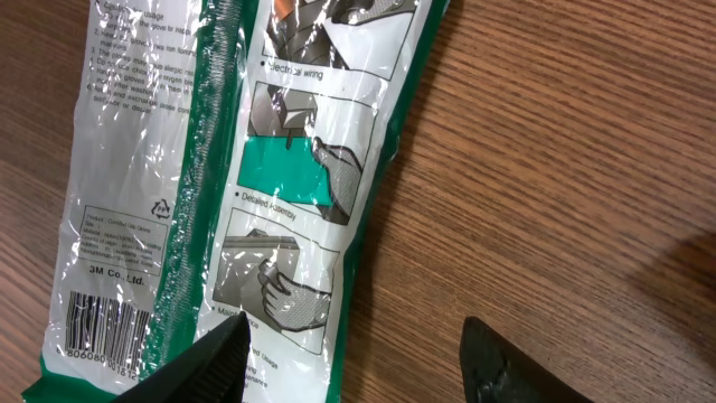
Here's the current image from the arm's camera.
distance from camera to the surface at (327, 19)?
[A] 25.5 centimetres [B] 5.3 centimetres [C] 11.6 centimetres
C

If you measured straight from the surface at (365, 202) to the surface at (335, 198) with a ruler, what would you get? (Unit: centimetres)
1.0 centimetres

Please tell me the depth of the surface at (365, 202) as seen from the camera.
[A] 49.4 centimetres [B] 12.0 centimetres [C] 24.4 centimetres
B

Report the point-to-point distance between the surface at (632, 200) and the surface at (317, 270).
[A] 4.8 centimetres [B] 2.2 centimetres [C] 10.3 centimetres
C

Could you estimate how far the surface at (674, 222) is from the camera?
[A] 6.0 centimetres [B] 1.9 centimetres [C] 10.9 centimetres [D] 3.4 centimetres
C

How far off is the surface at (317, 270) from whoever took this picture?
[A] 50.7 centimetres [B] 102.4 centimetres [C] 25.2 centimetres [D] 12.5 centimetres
D

